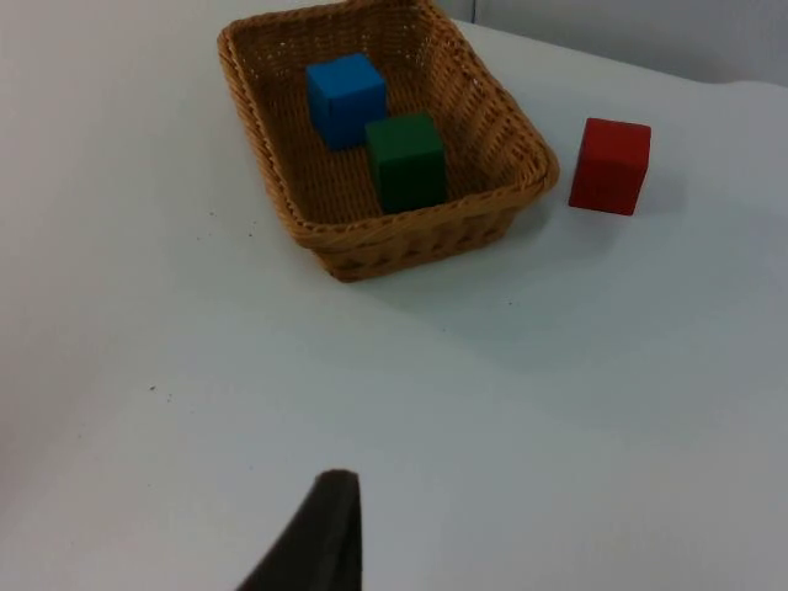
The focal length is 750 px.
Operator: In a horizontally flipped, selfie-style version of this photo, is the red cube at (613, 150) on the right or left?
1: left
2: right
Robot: 1
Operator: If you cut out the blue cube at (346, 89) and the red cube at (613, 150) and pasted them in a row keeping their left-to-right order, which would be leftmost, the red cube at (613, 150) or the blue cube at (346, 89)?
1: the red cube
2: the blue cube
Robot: 2
